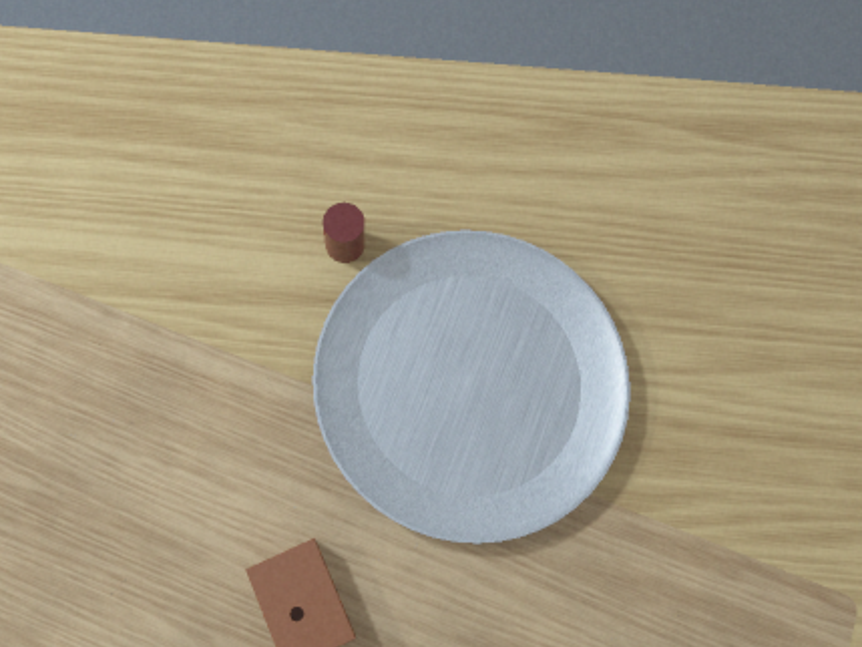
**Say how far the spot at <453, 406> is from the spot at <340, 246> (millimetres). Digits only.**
128

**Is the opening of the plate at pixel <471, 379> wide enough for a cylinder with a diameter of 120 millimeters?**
Yes

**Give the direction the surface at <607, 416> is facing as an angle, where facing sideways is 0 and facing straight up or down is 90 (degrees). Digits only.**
68

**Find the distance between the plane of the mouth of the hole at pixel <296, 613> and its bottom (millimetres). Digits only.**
13

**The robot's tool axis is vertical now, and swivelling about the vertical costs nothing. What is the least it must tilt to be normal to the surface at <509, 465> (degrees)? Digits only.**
0

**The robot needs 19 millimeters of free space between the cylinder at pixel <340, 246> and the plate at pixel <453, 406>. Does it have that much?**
No

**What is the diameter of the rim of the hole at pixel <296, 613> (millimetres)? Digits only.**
9

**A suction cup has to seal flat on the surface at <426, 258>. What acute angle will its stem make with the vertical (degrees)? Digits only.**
20

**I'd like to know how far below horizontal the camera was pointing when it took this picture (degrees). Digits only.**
75

